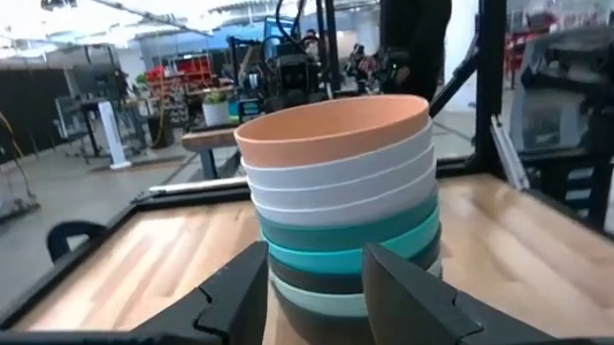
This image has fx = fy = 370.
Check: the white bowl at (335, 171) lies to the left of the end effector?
No
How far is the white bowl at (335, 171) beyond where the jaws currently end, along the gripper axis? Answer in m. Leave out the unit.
0.127
